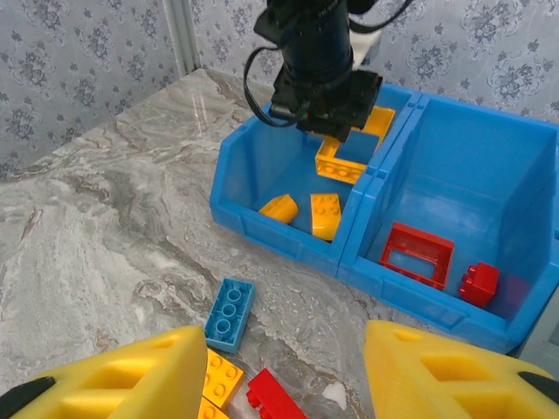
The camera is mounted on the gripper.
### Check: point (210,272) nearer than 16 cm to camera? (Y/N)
N

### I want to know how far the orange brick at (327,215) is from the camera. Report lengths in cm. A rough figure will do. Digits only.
37

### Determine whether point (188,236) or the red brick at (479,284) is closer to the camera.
red brick at (479,284)

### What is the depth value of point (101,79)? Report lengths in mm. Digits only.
605

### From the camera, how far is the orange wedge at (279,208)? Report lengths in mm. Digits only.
386

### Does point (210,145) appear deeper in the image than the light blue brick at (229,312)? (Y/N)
Y

